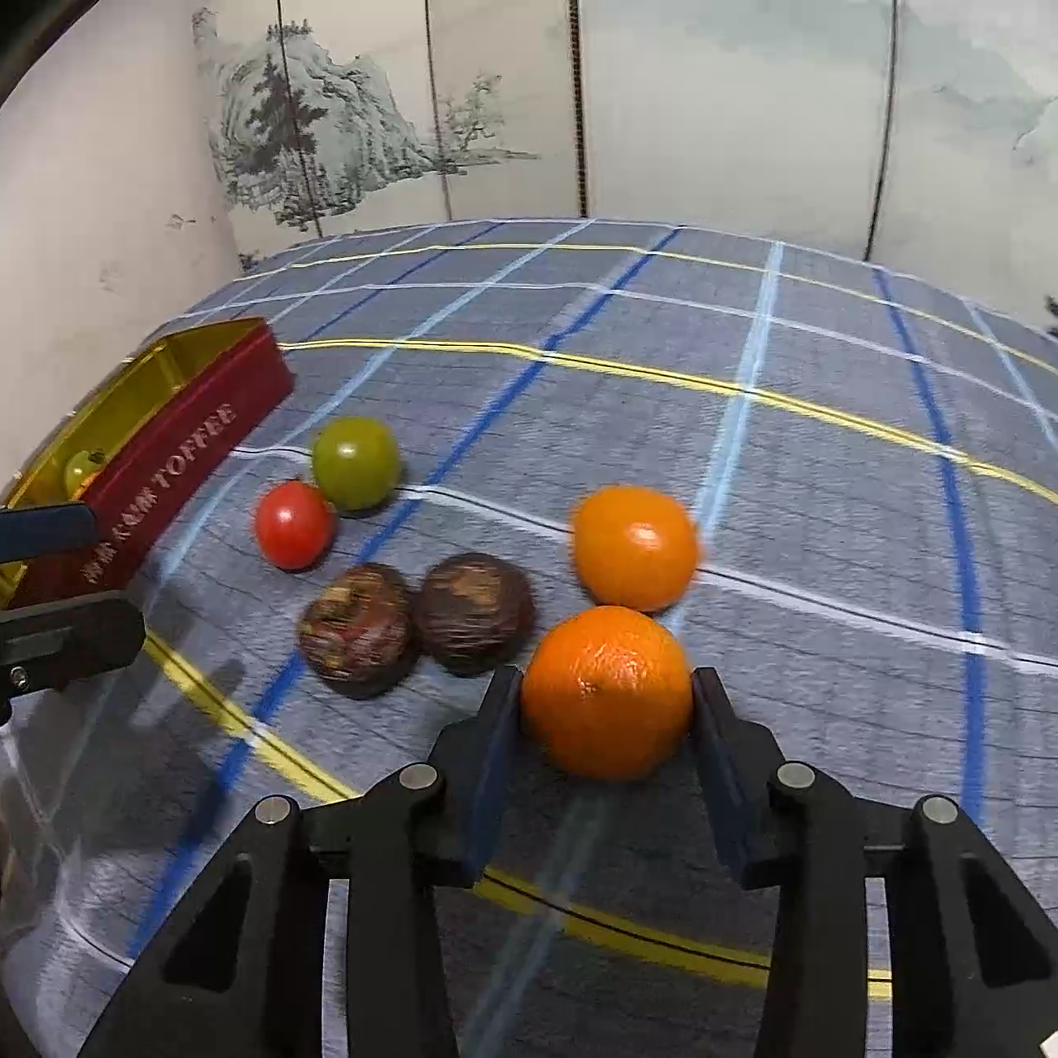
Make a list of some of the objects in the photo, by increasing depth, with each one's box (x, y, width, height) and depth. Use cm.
1. dark brown round fruit: [297, 563, 120, 136], 12.1 cm
2. dark brown round fruit: [413, 552, 123, 123], 12.5 cm
3. red cherry tomato: [254, 480, 82, 91], 14.8 cm
4. green round fruit: [312, 417, 88, 96], 16.1 cm

